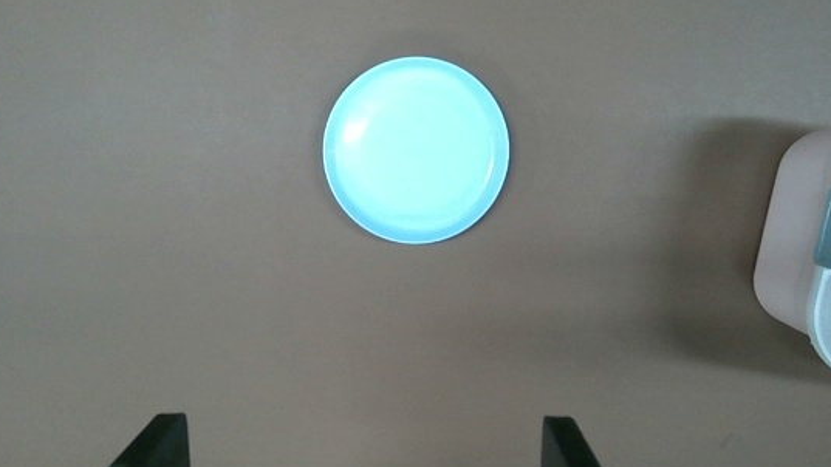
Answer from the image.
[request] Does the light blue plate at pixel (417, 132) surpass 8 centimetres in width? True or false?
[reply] true
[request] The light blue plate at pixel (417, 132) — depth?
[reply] Somewhere near 608 millimetres.
